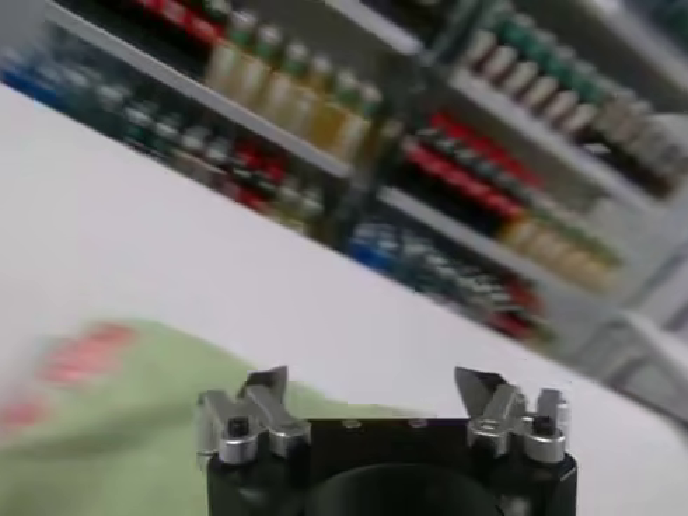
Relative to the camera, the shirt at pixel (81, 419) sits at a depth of 24.8cm.
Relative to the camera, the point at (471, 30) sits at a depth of 105.7cm.
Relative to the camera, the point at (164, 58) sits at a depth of 112.5cm.
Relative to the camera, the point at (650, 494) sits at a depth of 52.5cm.
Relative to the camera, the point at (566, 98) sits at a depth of 127.8cm.
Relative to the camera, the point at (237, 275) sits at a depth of 44.1cm.
